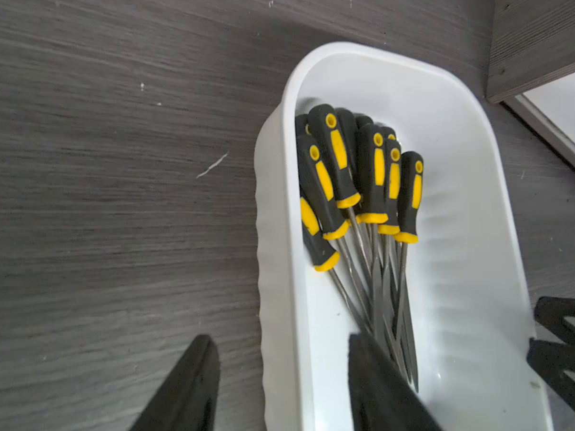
### What's the left-right, up-down, front-back correction to get the jaws on the shallow white plastic storage box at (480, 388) (mm)? Roughly is fine.
right: 127 mm; down: 116 mm; forward: 59 mm

